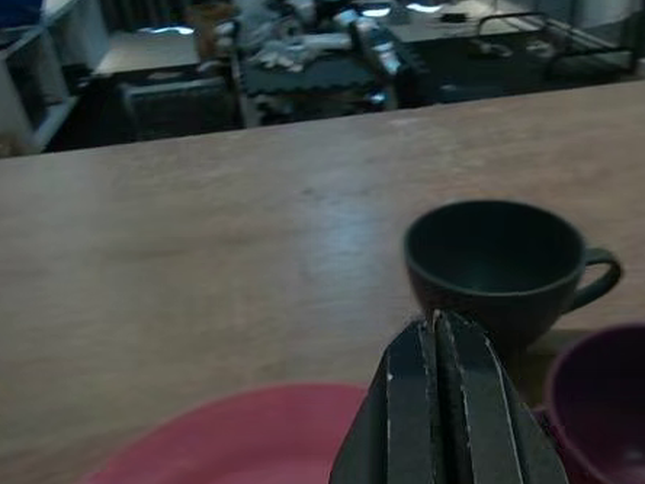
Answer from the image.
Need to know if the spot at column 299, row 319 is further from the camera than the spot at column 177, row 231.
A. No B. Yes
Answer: A. No
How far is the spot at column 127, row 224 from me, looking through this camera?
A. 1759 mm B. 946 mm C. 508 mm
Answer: C. 508 mm
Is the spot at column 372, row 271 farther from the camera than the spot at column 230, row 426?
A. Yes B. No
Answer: A. Yes
